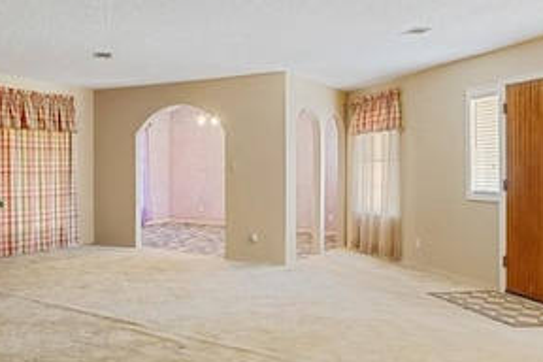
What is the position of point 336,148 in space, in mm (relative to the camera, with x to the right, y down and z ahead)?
(960, -528, 8621)

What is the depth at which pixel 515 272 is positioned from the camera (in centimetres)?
535

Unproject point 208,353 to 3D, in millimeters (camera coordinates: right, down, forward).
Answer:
(-408, 1067, 3354)

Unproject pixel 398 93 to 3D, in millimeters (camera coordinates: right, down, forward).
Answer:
(1535, -1105, 6975)

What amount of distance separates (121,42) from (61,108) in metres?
2.85

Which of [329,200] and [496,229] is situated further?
[329,200]

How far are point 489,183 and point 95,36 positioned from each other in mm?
4048

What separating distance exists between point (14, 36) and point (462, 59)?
445 cm

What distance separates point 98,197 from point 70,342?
4507 millimetres

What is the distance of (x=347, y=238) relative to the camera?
819 cm

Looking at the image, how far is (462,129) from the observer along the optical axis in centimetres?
593

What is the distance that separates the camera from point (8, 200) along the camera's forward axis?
647 cm

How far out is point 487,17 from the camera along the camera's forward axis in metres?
4.26

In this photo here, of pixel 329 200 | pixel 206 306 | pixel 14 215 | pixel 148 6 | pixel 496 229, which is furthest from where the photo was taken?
pixel 329 200

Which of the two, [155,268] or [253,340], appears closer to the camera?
[253,340]

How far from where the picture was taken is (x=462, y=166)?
19.5 ft

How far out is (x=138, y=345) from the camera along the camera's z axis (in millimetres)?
3426

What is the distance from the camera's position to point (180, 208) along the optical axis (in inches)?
434

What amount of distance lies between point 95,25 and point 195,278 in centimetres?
277

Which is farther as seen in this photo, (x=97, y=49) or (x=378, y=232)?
(x=378, y=232)

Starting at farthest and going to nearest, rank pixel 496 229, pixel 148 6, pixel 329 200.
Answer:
1. pixel 329 200
2. pixel 496 229
3. pixel 148 6

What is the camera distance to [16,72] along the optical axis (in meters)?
6.14

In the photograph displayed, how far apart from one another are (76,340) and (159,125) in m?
7.90
